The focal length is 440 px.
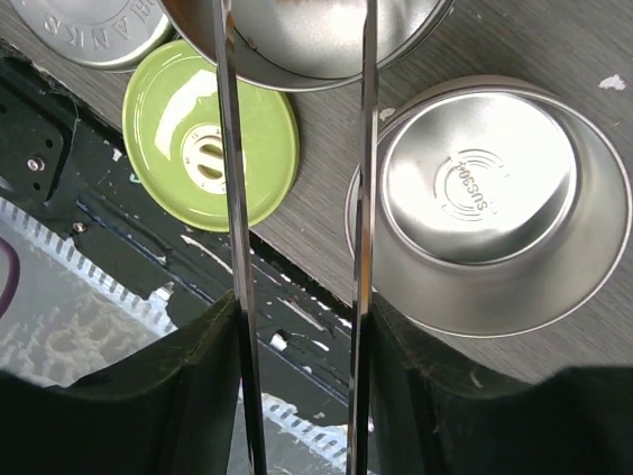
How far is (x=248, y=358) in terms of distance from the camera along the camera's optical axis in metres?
0.128

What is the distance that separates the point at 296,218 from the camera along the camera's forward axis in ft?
0.931

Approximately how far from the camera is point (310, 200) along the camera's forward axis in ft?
0.906

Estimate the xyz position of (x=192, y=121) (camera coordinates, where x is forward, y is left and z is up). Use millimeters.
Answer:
(263, 74, 69)

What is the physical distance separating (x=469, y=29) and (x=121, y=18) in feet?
0.614

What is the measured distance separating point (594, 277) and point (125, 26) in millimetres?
270

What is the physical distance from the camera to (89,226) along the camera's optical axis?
330mm

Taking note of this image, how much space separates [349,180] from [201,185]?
0.308ft

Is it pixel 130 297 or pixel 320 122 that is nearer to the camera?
pixel 320 122

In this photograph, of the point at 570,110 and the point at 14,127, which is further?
the point at 14,127

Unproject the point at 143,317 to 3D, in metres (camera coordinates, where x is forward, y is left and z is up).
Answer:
(0.356, 0.142, -0.065)

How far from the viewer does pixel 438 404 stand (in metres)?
0.064

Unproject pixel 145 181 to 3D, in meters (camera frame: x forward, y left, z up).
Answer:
(0.282, 0.110, 0.036)

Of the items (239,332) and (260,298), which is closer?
(239,332)

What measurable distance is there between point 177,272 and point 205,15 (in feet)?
0.595

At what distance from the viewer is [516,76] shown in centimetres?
21.8

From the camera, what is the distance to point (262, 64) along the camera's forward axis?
0.234 meters

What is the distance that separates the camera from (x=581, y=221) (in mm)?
217

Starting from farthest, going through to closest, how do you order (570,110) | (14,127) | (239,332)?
1. (14,127)
2. (570,110)
3. (239,332)

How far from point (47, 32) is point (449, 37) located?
232 mm

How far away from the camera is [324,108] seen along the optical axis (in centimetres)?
25.0

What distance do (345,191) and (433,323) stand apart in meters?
0.097

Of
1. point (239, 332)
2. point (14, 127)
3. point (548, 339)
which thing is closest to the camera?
point (239, 332)
